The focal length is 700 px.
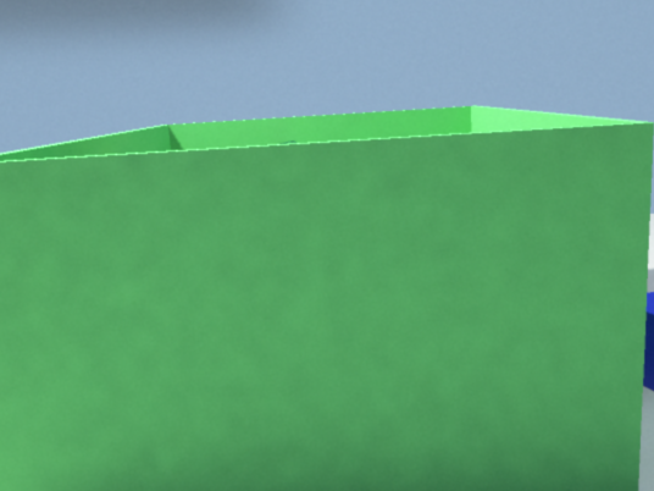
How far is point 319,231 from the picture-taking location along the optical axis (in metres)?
0.299

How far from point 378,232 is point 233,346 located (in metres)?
0.081

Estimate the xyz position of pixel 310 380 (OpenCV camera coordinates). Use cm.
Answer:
(-0.7, 6.0, 31.3)

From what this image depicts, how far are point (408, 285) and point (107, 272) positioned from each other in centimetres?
12.9

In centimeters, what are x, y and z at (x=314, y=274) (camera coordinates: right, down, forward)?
(-0.6, 1.2, 30.2)

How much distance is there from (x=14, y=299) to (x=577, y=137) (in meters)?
0.249

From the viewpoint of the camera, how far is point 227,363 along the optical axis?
31.2cm

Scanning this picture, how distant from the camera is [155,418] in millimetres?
318

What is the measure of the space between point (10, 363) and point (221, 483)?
10.9 cm

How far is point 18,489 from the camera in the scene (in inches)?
12.88

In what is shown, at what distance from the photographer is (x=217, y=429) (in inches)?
12.55

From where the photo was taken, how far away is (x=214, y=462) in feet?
1.057

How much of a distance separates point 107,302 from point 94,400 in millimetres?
47

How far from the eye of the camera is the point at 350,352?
0.310 m

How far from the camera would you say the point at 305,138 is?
682 millimetres

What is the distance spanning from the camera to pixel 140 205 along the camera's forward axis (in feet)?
0.977

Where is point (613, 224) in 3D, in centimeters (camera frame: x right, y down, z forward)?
(12.0, -0.9, 29.5)
